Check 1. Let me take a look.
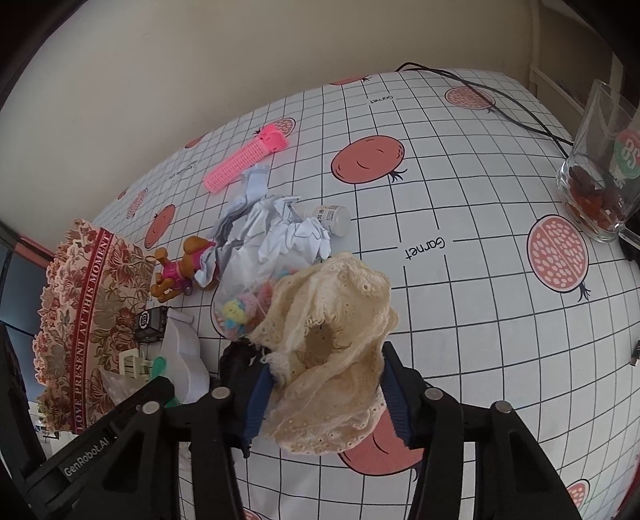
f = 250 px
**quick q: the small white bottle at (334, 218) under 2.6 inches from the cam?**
No

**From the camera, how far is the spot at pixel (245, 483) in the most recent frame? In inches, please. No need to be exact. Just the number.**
5

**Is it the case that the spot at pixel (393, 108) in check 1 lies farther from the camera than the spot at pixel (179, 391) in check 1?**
Yes

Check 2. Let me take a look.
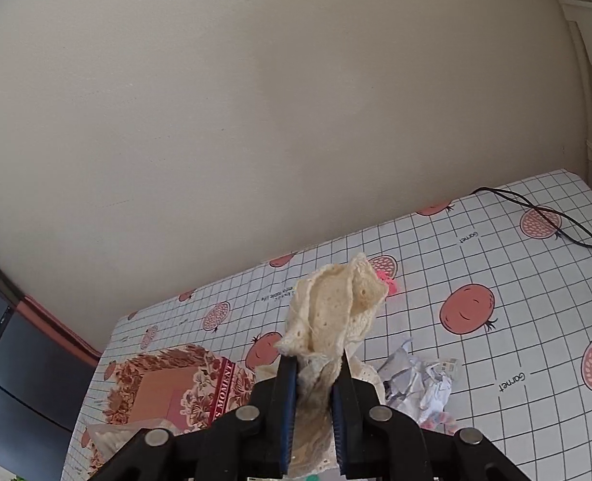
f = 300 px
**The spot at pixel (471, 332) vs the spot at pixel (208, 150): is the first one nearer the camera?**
Yes

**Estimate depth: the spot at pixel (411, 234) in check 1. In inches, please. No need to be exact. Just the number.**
6

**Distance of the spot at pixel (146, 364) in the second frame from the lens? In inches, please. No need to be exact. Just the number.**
16

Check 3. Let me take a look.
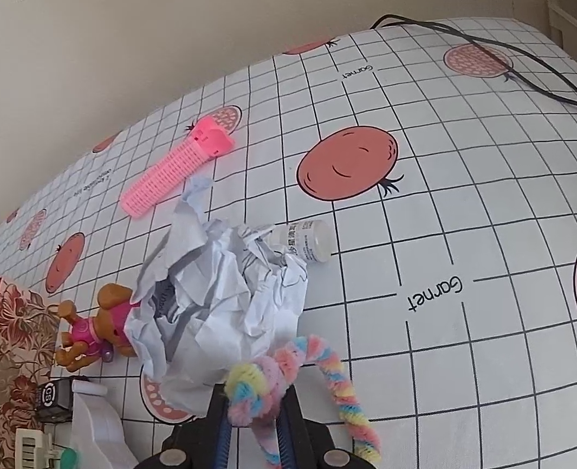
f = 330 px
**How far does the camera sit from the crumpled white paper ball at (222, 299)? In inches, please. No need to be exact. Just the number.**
5

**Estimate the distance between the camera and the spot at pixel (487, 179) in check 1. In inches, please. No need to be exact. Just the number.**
6

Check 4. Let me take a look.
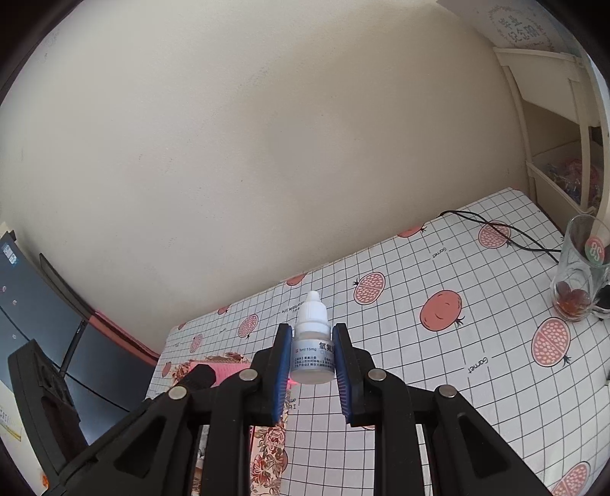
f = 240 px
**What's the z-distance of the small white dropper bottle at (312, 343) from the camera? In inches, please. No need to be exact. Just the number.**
5

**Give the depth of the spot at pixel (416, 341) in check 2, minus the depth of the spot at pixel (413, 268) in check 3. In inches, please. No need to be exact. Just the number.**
6

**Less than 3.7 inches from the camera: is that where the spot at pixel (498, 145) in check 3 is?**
No

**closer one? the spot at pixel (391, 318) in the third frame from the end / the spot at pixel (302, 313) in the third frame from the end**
spot at pixel (302, 313) in the third frame from the end

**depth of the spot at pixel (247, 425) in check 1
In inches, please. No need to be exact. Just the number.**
3

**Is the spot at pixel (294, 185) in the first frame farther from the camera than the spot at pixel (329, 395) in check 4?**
No

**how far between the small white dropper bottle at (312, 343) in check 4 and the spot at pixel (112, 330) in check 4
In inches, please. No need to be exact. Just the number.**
72

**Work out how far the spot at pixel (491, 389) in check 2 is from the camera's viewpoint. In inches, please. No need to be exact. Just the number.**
8

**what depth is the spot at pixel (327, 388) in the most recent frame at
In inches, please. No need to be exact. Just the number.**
13

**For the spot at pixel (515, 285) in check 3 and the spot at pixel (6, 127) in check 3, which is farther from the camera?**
spot at pixel (6, 127) in check 3

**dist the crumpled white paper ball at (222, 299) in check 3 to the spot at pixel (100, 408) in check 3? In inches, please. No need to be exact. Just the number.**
5

